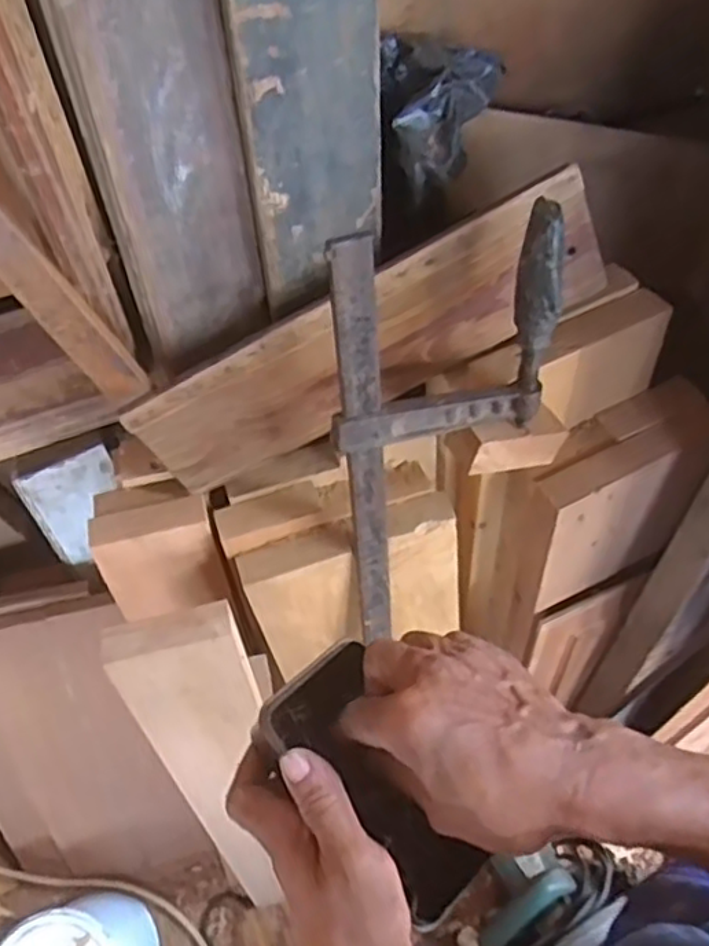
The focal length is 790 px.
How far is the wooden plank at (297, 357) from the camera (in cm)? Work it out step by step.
Endpoints: (157, 460), (591, 224)
Real span ≈ 40.5 cm
Apparent span = √((591 − 157)² + (460 − 224)²) = 494 px
Depth = focal length × real span / apparent span = 790 × 40.5 / 494 = 64.8 cm
